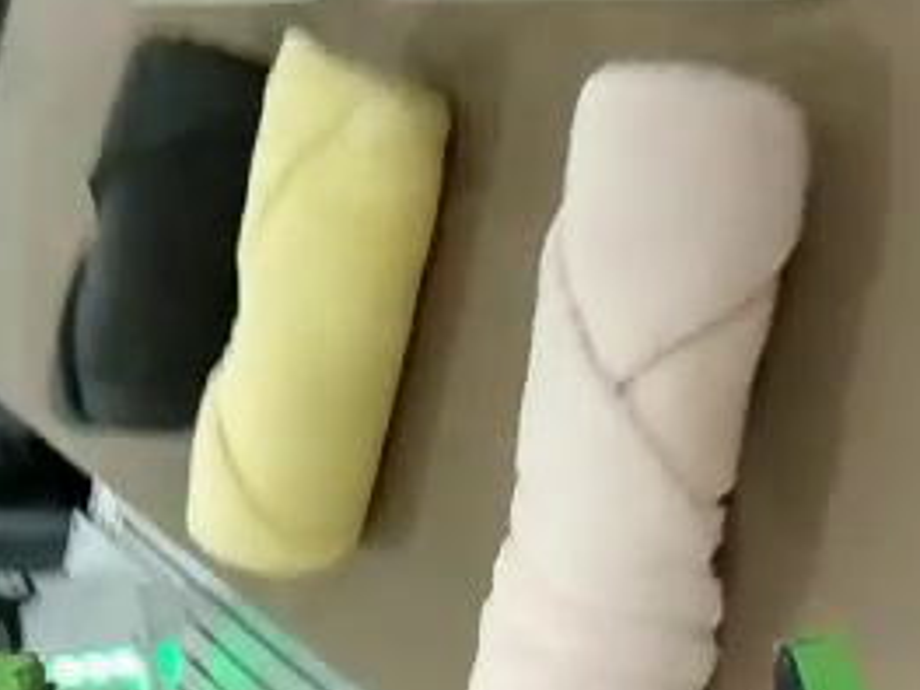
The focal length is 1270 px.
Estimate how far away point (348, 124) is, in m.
0.497
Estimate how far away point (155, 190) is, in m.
0.621
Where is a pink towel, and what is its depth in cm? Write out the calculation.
Location: (641, 401)
Edges: (522, 399), (741, 443)
Size in the image = √((741 - 522)² + (443 - 399)²) = 223 px
Actual size ≈ 6.8 cm
Depth = focal length · actual size / size in the image = 1270 · 6.8 / 223 = 38.7 cm
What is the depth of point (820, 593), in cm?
37.3
